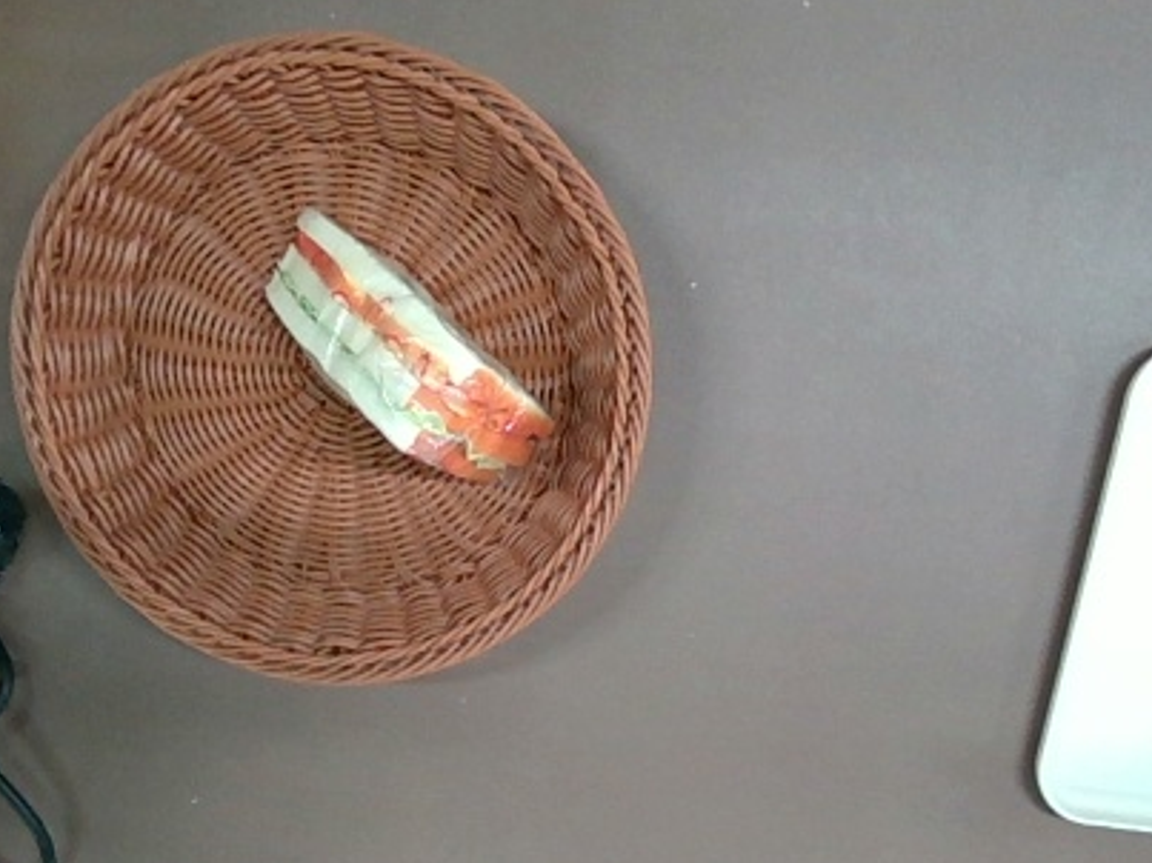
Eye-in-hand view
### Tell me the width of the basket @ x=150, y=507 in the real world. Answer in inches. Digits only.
11.4

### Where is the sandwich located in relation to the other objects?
The sandwich is in the round basket.

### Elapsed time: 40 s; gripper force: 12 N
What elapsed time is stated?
40 s

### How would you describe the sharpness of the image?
The image is somewhat soft and lacks fine detail.

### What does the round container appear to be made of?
It appears to be made of woven wicker or a similar material.

